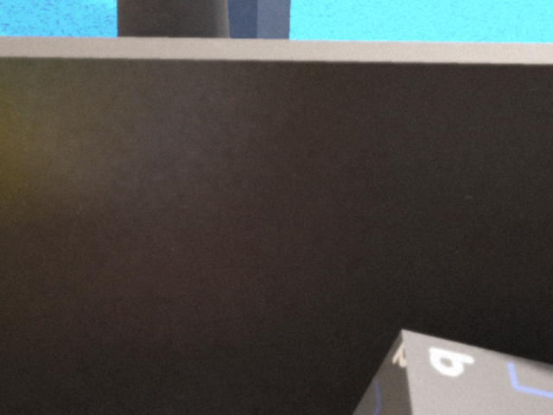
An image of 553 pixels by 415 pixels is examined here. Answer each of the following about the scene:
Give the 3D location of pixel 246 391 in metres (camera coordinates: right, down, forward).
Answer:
(-0.008, 0.050, 0.306)

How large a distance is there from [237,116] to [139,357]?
0.081 meters

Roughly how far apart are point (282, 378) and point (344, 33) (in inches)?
67.83

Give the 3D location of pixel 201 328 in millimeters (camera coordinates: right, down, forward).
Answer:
(-19, 31, 292)

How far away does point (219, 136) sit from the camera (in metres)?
0.254

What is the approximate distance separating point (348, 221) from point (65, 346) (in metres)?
0.083

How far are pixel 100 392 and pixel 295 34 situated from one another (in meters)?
1.713

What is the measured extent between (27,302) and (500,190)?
12.1 cm

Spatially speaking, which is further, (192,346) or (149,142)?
(192,346)

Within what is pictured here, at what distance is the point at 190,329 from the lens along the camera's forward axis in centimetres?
29.2

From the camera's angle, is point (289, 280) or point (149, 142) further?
point (289, 280)

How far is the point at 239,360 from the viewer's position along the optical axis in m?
0.299

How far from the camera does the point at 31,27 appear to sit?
1.979 m

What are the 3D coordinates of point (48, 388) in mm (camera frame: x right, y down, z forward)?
(-62, 49, 305)

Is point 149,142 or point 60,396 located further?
point 60,396

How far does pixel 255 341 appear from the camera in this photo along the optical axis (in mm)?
295

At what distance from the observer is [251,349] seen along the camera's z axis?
0.296 meters

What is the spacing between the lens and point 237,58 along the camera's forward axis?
243 mm

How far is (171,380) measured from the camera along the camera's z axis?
30.3 centimetres

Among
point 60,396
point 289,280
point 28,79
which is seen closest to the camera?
point 28,79

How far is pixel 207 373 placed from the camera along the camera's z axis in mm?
302

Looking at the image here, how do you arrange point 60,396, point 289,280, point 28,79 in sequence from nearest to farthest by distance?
point 28,79
point 289,280
point 60,396

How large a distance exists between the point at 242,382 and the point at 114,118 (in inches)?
3.52
